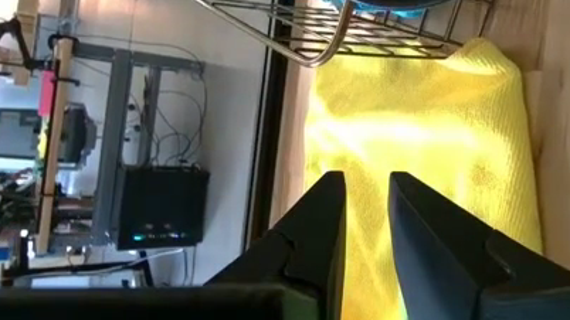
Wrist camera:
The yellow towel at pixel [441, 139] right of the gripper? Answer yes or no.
Yes.
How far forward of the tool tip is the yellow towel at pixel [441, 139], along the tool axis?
166 millimeters.
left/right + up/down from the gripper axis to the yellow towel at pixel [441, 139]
58 millimeters right; 56 millimeters down.
